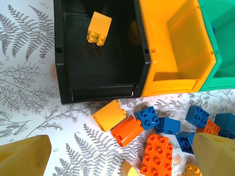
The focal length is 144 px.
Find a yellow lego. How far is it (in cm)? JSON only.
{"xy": [98, 28], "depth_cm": 23.3}
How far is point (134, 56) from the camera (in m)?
0.221
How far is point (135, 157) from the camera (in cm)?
23.6
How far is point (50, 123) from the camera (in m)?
0.211
